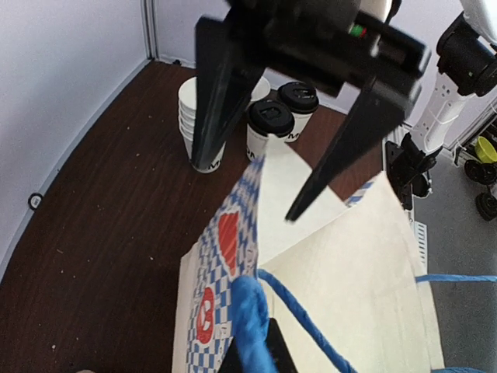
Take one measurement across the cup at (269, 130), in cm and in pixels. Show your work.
True size ≈ 7.9 cm
Endpoints: (247, 129), (291, 131)
Apparent size = √((291 − 247)² + (131 − 129)²) = 44 px
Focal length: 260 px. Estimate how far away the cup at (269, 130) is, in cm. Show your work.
Depth = focal length × true size ÷ apparent size = 260 × 7.9 ÷ 44 = 46.7 cm
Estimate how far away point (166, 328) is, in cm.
36.2
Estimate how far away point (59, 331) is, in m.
0.317
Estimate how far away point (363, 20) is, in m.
0.090
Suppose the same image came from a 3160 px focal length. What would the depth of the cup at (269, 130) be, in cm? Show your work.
Depth = focal length × true size ÷ apparent size = 3160 × 7.9 ÷ 44 = 567.4 cm
